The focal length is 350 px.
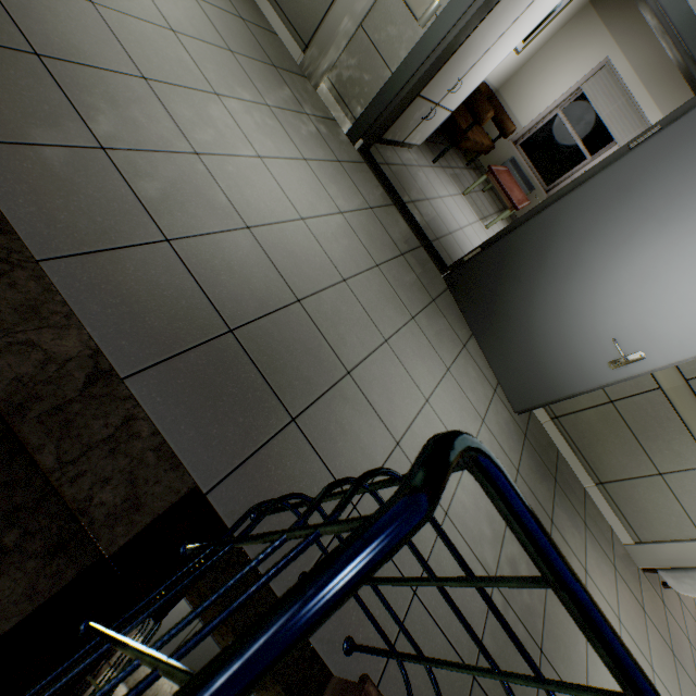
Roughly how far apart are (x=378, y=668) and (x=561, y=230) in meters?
3.02

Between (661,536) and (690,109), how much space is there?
12.1ft

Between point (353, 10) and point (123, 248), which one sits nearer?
point (123, 248)

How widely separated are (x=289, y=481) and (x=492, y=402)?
2.17 m

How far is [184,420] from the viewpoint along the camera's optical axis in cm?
130

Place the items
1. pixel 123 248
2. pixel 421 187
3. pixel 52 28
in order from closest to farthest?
pixel 123 248 → pixel 52 28 → pixel 421 187

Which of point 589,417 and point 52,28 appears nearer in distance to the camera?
point 52,28

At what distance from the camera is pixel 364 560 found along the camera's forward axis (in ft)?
1.58

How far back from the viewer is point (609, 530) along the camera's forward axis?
354 cm

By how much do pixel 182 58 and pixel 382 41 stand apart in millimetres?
1760

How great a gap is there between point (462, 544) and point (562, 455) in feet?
7.26

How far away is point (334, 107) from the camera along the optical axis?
3.43 m

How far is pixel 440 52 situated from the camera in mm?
2838

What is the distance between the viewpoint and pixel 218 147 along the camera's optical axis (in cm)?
210

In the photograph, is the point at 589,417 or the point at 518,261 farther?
the point at 589,417

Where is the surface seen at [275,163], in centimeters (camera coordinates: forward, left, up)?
(243, 51, 129)

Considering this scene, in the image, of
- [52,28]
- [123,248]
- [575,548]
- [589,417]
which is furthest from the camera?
[589,417]

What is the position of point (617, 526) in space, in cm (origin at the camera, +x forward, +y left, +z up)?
(358, -277, -184)

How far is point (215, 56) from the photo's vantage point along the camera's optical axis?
8.29 feet

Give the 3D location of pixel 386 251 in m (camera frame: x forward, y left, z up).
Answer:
(2.96, -0.33, 0.82)

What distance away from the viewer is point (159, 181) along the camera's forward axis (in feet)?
5.59

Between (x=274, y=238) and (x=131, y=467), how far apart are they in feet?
4.71

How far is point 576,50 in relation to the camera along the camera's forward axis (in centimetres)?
593
